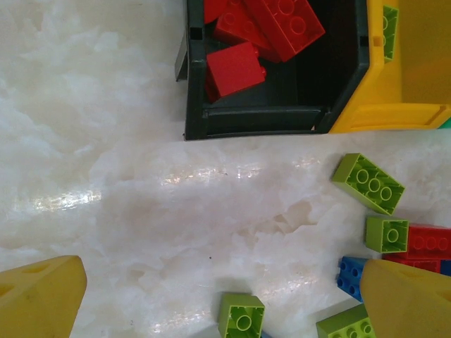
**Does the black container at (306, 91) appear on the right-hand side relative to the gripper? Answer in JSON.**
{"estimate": true}

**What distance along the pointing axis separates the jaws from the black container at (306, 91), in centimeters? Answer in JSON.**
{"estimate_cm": 17.6}

